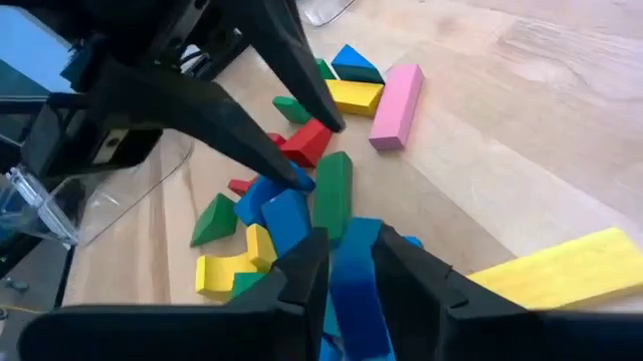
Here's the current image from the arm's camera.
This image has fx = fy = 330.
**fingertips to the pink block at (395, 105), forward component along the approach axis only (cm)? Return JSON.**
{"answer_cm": 16}

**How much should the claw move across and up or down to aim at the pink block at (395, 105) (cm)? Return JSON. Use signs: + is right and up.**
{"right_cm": 4, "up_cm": 2}

